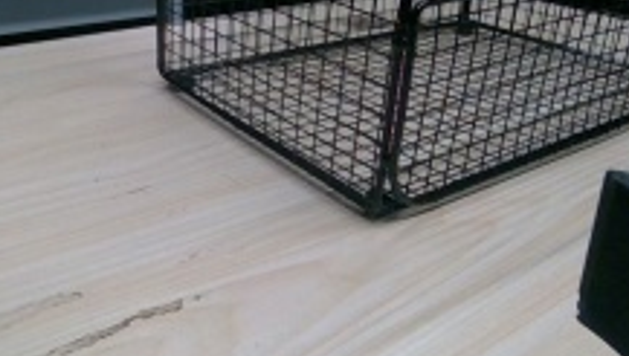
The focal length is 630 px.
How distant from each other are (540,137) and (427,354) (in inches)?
8.22

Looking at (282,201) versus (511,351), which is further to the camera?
(282,201)

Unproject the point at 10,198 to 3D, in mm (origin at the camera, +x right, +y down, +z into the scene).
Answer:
(-141, 10, 275)

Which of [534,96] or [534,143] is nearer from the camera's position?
[534,143]

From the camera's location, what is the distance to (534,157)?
0.353 m

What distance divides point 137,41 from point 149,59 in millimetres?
45

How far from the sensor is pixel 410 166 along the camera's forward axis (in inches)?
12.71

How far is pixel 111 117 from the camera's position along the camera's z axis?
0.365 meters

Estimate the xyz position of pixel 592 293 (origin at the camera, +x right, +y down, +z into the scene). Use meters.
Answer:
(0.035, 0.015, 0.086)

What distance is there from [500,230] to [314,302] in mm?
103

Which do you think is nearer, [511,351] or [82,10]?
[511,351]

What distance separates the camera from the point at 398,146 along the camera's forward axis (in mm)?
270

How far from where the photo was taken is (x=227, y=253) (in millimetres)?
258

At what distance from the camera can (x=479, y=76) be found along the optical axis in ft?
1.575

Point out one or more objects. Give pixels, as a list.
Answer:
- basket (444,30)

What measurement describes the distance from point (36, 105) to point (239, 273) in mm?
203

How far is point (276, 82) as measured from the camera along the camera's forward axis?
1.433ft

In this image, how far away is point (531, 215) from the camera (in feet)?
1.017
